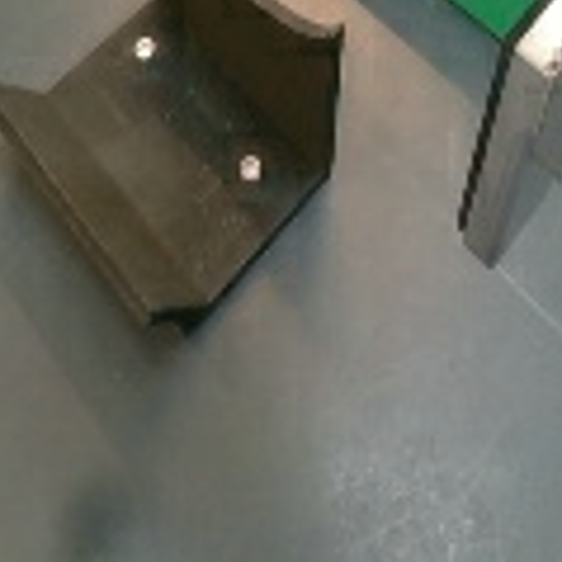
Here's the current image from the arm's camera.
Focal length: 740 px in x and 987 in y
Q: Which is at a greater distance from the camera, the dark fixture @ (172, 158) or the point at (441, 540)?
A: The dark fixture @ (172, 158) is the farther one.
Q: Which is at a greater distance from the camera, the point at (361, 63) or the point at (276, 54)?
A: The point at (361, 63) is the farther one.
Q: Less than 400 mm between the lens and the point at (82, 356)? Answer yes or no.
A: yes
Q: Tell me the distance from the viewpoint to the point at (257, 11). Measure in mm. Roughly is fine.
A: 305 mm or so.
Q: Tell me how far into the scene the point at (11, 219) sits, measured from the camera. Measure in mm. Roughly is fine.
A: Maybe 334 mm.
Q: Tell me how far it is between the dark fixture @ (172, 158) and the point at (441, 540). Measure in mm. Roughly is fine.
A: About 168 mm, straight-line.
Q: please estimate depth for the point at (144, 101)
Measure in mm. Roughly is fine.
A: 348 mm from the camera.
